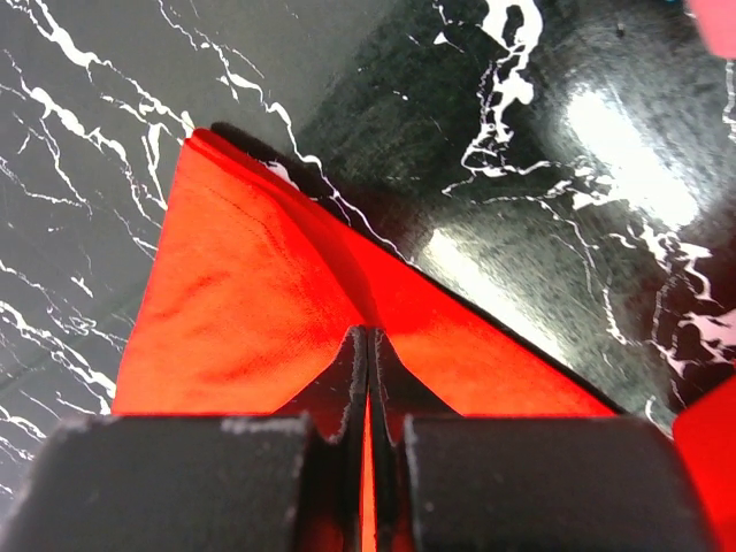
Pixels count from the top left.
camera depth of point x=559, y=409 - 0.20m
point x=669, y=194 ↔ point x=499, y=229 distance - 0.06m
point x=559, y=409–point x=173, y=77 distance - 0.22m
point x=669, y=194 vs point x=45, y=208 farther - point x=45, y=208
